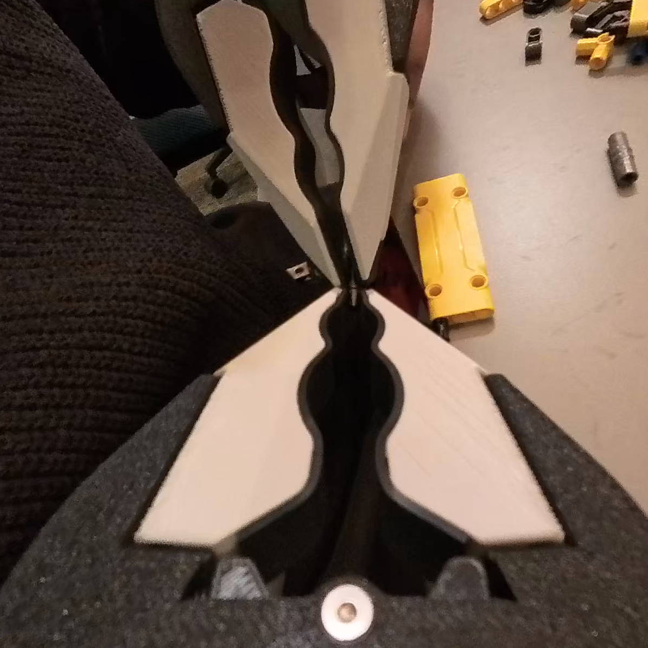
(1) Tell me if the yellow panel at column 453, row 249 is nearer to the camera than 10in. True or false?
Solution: true
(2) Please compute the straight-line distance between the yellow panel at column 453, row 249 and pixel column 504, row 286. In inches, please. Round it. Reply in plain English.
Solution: The actual distance between the yellow panel at column 453, row 249 and pixel column 504, row 286 is close to 1in.
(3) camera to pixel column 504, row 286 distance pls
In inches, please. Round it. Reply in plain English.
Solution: In this image, the depth of pixel column 504, row 286 is roughly 6in.
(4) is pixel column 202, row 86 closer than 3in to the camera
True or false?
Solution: false
